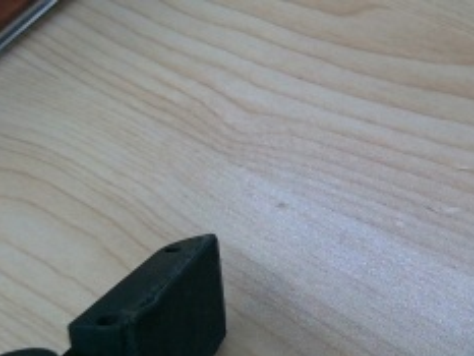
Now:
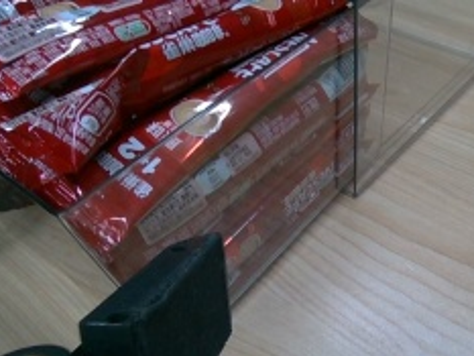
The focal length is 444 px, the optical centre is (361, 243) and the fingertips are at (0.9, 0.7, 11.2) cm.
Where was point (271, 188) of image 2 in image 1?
out of view
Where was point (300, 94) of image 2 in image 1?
out of view
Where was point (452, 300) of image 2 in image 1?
[295, 51]
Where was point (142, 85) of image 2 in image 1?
out of view
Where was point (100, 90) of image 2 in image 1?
out of view
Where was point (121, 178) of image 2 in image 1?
out of view
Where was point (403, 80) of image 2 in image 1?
out of view
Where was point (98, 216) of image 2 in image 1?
out of view
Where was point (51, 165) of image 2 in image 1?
out of view
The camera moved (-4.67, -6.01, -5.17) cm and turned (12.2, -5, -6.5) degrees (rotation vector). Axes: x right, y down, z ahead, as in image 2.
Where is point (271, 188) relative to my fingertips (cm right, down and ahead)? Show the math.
In image 1: out of view, so can't triangulate
Depth by eye ≈ 18.8 cm
Right of the camera = (x − centre x) × depth / focal length = (271 − 361) × 18.8 / 444 = -3.8 cm
Down from the camera = (y − centre y) × depth / focal length = (188 − 243) × 18.8 / 444 = -2.3 cm
Offset = (right, down, depth) − fingertips = (-3.8, -2.3, 18.8) − (0.9, 0.7, 11.2) = (-4.7, -3.0, 7.6) cm
Between the fingers? no
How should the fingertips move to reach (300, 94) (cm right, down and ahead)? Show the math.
In image 1: out of view, so can't triangulate
Depth by eye ≈ 17.8 cm
Right of the camera = (x − centre x) × depth / focal length = (300 − 361) × 17.8 / 444 = -2.4 cm
Down from the camera = (y − centre y) × depth / focal length = (94 − 243) × 17.8 / 444 = -6.0 cm
Offset = (right, down, depth) − fingertips = (-2.4, -6.0, 17.8) − (0.9, 0.7, 11.2) = (-3.3, -6.7, 6.6) cm
Between the fingers? no
